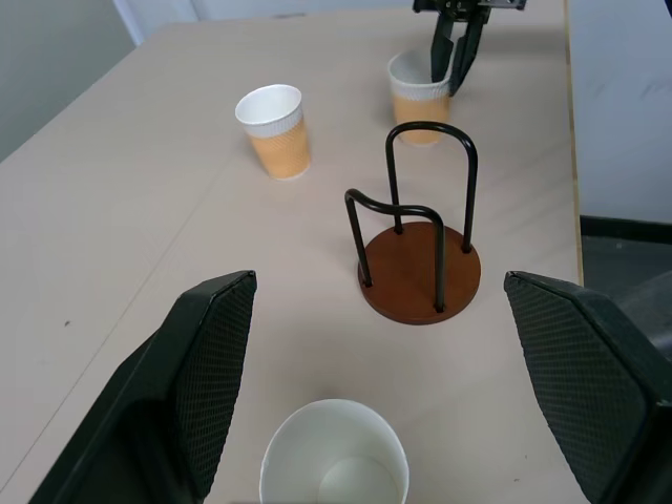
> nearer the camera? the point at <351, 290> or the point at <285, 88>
The point at <351, 290> is nearer the lens.
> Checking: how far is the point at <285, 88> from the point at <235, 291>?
About 40.4 cm apart.
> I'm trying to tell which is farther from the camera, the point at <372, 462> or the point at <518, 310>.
Farther: the point at <372, 462>
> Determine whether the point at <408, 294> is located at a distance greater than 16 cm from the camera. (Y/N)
Y.
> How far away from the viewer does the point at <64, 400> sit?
35.4 cm from the camera.
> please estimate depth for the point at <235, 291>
About 8.9 cm from the camera.
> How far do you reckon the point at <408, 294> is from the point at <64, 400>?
It's about 31.0 cm.
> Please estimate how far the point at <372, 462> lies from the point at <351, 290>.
It's about 14.2 cm.
